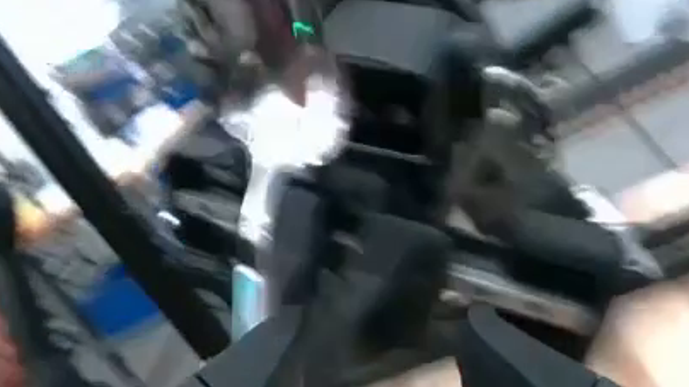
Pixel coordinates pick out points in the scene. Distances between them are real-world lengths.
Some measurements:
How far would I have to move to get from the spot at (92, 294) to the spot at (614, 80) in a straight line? 2.88 meters
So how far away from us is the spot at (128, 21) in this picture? 3.82 meters
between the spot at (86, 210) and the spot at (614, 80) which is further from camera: the spot at (614, 80)
